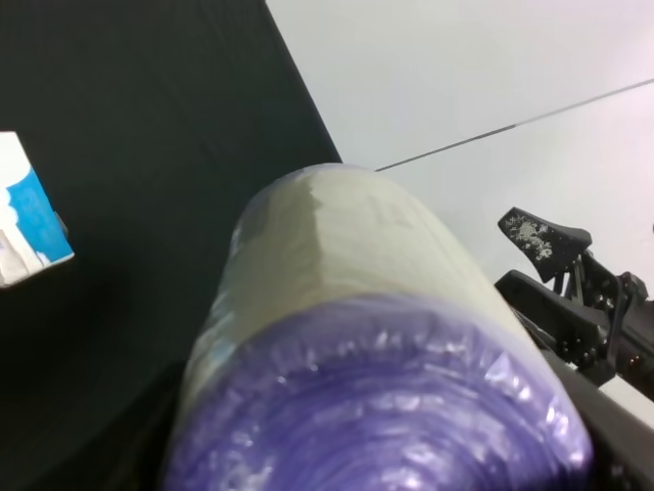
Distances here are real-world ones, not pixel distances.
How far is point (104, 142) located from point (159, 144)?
0.055 m

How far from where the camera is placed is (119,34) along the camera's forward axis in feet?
1.593

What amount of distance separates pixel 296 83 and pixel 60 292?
406 millimetres

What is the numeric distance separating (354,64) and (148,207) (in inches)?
14.63

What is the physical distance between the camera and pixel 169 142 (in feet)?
1.681

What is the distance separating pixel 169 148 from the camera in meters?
0.511

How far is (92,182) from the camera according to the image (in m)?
0.439

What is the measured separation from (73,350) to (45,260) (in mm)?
117

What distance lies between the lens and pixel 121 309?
43.4 centimetres

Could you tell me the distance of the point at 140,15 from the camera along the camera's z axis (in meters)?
0.508

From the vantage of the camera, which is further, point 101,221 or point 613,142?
point 613,142

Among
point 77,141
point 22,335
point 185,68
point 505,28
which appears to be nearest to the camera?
point 22,335

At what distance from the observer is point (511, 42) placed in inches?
27.63

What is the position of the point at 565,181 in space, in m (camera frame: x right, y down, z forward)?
(0.286, -0.073, 0.748)

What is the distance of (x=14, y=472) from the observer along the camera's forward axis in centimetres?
34.7

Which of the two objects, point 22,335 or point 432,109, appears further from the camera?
point 432,109

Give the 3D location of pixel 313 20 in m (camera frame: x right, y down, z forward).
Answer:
(-0.016, -0.261, 0.736)
